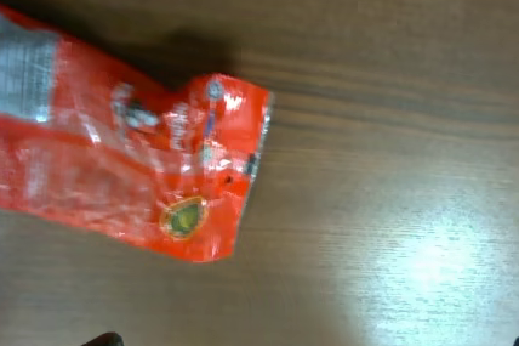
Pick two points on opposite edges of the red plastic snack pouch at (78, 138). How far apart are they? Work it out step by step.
True size ≈ 8.8 cm
Opposite edges: (57, 220), (101, 53)
Size in the image = sqrt((101 - 57)^2 + (220 - 53)^2) = 173 px
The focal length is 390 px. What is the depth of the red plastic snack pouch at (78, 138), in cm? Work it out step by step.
Depth = focal length * true size / size in the image = 390 * 8.8 / 173 = 19.8 cm
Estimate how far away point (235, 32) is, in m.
0.20
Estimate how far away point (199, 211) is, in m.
0.21
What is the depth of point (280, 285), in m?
0.27
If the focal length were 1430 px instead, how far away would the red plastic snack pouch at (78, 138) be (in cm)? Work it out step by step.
Depth = focal length * true size / size in the image = 1430 * 8.8 / 173 = 72.7 cm
